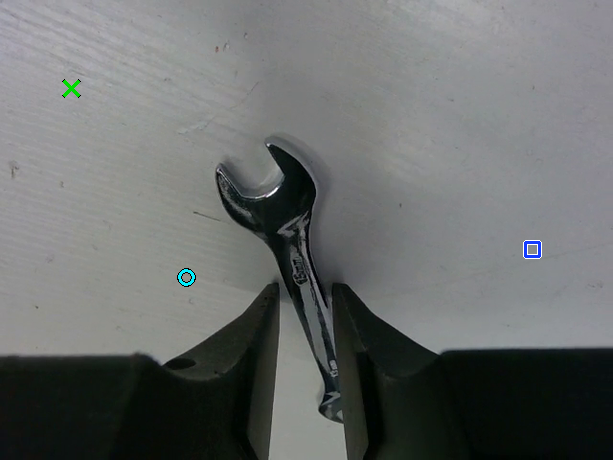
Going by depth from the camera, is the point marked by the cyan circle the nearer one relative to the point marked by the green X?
No.

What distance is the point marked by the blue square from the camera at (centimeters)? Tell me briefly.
Looks like 13.2 cm.

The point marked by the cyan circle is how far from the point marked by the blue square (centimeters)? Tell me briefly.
12.6 cm or so.

